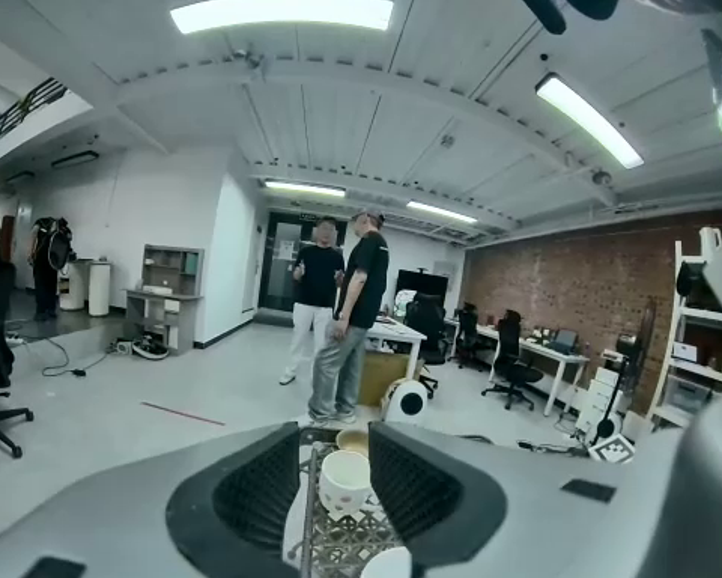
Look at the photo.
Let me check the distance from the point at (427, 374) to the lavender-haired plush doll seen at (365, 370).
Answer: I can't see the lavender-haired plush doll here.
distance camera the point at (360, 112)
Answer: 2.0 m
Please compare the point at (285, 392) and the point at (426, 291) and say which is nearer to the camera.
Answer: The point at (285, 392)
